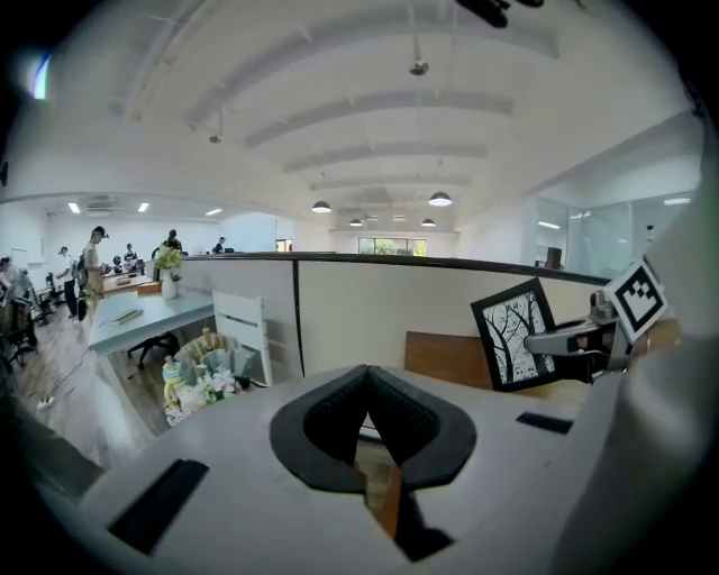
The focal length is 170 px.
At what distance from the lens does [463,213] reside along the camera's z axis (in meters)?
4.596

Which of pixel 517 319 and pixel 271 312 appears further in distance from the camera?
pixel 271 312

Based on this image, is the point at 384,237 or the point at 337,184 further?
the point at 384,237

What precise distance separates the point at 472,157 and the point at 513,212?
1551 mm

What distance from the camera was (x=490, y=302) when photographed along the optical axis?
22.7 centimetres

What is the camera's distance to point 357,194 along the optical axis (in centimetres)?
529.3

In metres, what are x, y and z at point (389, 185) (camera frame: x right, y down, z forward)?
(0.777, -2.904, 4.614)

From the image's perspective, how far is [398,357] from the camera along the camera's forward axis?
2.155 feet

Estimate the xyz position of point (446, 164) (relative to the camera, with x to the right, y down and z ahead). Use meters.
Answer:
(1.997, -2.851, 3.334)

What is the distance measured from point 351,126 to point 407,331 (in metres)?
3.763

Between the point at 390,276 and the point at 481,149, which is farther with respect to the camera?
the point at 481,149

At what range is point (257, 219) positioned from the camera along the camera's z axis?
15.069 feet

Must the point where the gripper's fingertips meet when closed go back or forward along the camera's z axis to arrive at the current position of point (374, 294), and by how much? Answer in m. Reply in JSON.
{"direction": "forward", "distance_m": 0.537}

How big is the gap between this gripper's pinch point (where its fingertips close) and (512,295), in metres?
0.237

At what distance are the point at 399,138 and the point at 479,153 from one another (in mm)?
1792

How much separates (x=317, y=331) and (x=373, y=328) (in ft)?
0.868

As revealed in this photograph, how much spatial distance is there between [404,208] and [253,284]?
5.822 metres

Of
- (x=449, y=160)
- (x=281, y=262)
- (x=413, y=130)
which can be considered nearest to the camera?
(x=281, y=262)

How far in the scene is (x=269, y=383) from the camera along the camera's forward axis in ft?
2.138

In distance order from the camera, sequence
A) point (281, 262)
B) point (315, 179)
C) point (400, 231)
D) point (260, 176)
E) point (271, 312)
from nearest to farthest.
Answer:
point (281, 262)
point (271, 312)
point (260, 176)
point (315, 179)
point (400, 231)

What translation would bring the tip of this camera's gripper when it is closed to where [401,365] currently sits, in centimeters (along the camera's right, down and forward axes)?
(15.3, 29.1, 54.7)

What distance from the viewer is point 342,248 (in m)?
6.017

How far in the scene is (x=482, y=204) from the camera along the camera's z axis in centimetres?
368.5

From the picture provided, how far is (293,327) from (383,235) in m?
5.540

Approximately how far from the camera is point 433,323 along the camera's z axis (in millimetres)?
603

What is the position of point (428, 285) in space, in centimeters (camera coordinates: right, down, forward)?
(23.6, 0.9, 58.9)

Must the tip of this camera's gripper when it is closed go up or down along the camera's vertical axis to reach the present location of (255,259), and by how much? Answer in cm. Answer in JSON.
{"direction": "up", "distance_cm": 17.4}
